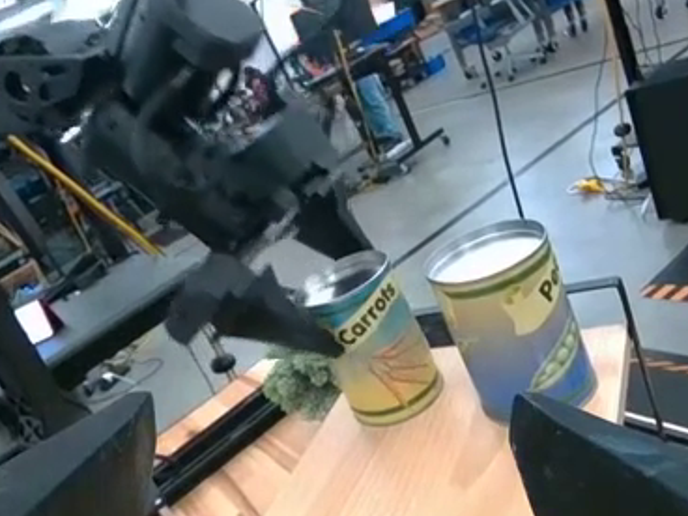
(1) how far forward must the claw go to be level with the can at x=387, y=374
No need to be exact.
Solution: 25 centimetres
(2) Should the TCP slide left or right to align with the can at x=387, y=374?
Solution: right
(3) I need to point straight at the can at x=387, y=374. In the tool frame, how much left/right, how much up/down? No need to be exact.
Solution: 6 centimetres right, then 12 centimetres down
